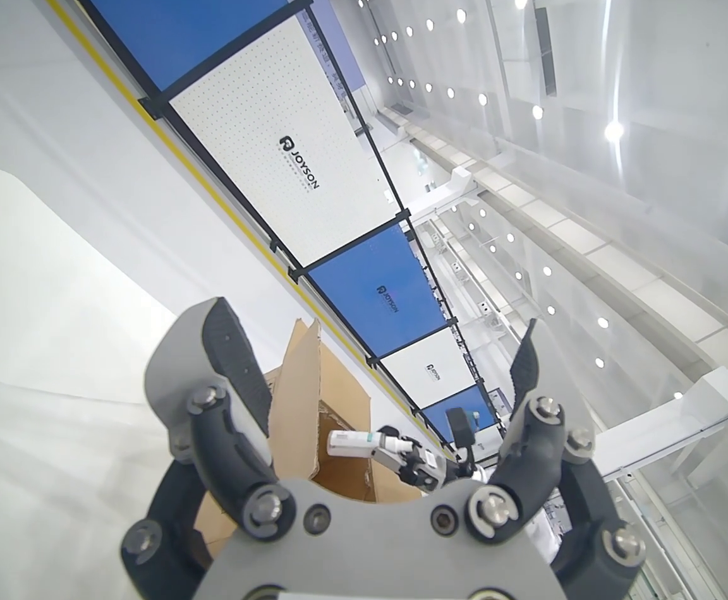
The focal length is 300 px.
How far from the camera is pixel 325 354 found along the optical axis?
635mm

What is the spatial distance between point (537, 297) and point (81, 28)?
9991mm

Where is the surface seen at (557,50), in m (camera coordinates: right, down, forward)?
(4.035, -5.294, 5.880)

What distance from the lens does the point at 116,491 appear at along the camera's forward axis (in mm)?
347

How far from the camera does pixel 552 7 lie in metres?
5.50

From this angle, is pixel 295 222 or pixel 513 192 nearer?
pixel 295 222

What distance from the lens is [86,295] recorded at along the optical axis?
0.43 m

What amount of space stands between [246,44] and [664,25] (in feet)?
21.79

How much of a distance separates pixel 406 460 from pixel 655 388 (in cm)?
876.2

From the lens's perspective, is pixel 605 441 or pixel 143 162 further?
pixel 605 441

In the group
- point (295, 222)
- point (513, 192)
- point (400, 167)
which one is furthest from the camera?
point (400, 167)

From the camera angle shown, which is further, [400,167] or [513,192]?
[400,167]

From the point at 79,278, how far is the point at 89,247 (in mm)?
64

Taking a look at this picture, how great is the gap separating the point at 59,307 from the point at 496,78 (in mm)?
9860

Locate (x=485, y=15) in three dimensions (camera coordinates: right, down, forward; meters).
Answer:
(2.845, -6.814, 6.784)

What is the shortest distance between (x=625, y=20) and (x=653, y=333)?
19.862 feet

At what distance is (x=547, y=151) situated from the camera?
7.39 m

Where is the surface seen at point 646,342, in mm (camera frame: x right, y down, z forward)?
(6108, 924, 5955)

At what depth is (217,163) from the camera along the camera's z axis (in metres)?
2.18

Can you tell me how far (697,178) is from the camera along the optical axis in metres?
4.70

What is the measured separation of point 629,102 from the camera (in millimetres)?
5160

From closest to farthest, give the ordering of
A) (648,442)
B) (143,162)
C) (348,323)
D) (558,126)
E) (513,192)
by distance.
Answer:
(143,162) < (348,323) < (648,442) < (558,126) < (513,192)

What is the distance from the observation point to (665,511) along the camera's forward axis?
5.43m
